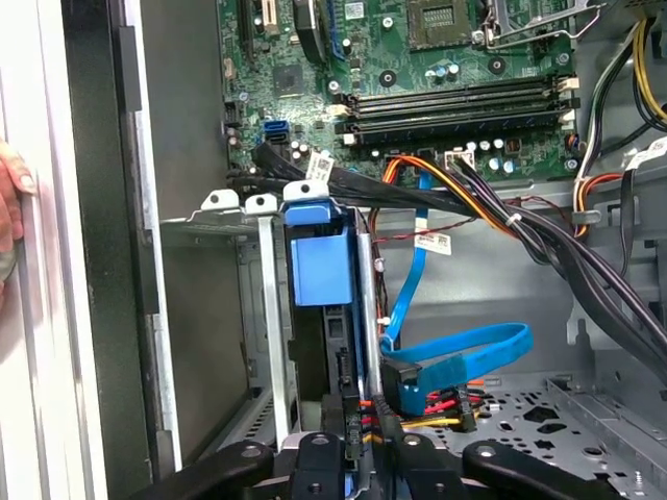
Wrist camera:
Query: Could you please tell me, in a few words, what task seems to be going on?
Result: Working on a desktop computer's insides
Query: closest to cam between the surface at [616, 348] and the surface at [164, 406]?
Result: The surface at [164, 406]
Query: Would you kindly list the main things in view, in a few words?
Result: Circuit board, cables, metal case, gripper, fingers
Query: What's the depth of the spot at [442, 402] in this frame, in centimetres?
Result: 17 cm
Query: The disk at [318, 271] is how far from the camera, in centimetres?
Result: 16 cm
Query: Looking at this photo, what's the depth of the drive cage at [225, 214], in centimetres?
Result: 17 cm
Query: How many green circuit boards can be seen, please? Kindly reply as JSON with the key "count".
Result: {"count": 1}
